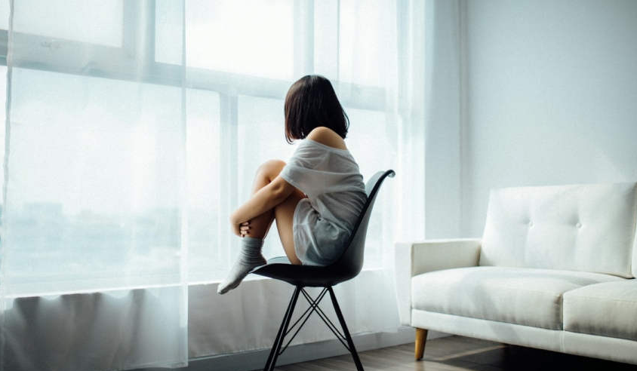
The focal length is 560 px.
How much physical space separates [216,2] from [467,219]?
2017 millimetres

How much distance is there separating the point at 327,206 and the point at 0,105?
4.04 ft

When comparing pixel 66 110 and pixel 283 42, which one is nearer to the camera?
pixel 66 110

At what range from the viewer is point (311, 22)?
2.79 meters

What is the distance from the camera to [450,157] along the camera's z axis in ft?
11.4

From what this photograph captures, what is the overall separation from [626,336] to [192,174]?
1.75m

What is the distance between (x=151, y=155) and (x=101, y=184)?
222 mm

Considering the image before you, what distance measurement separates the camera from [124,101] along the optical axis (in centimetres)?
219

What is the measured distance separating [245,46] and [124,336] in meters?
1.36

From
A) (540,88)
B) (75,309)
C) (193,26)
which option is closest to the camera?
(75,309)

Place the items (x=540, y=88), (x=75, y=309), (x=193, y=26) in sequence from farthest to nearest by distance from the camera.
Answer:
(x=540, y=88) → (x=193, y=26) → (x=75, y=309)

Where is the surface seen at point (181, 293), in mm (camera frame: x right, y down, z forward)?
(-551, 435, 2244)

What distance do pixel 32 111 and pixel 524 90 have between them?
2.56 m

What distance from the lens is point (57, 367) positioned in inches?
78.3

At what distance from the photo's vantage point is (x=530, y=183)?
3.19m

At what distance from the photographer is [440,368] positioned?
251 centimetres

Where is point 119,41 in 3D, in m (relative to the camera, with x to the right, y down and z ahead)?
(-0.78, -0.57, 2.21)

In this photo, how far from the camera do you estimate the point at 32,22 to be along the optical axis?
2009 mm

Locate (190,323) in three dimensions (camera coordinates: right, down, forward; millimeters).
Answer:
(-533, 574, 2324)

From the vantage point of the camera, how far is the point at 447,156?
11.3 feet

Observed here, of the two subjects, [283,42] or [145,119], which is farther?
[283,42]

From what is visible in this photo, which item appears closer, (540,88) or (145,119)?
(145,119)

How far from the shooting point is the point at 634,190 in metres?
2.48
